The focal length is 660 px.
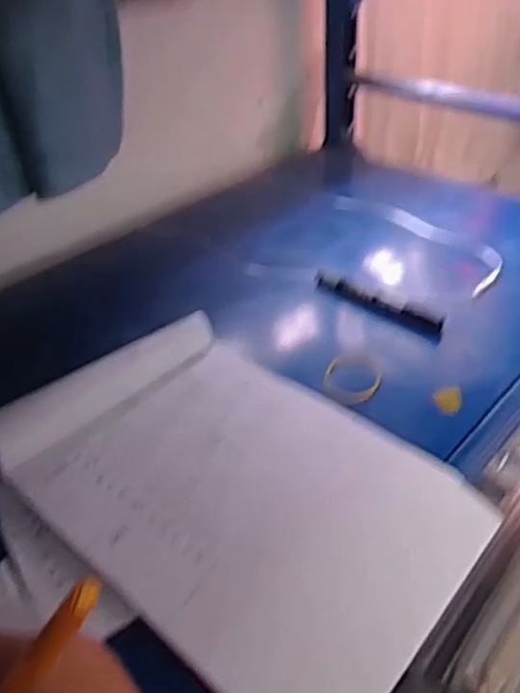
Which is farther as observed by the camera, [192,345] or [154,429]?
[192,345]

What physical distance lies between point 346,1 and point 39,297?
2.035ft

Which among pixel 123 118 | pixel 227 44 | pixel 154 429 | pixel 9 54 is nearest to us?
pixel 154 429

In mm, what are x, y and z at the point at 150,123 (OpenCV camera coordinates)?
(-139, -283, 798)

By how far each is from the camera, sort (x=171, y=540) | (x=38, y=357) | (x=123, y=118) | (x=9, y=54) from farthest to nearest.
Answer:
(x=123, y=118) → (x=38, y=357) → (x=9, y=54) → (x=171, y=540)

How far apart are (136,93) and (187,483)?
1.608 feet

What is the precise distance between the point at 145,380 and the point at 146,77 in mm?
396

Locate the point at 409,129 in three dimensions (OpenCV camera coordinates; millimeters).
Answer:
(279, -409, 1190)

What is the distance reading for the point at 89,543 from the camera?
0.45 metres

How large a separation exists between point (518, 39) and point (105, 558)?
4.558ft

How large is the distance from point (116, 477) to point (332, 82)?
2.400 feet

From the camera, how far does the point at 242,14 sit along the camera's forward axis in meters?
0.83

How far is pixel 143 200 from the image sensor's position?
2.853 ft

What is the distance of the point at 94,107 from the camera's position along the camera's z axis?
700 mm

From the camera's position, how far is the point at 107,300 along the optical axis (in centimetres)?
68.6

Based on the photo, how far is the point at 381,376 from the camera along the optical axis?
0.58m

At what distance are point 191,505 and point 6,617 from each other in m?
0.13

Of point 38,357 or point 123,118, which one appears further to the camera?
point 123,118

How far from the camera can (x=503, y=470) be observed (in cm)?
87.4

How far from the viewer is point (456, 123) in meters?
1.30

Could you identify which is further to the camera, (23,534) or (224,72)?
(224,72)

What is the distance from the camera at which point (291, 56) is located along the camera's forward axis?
94.5cm

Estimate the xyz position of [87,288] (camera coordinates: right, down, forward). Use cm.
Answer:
(-18.2, -6.3, 68.5)
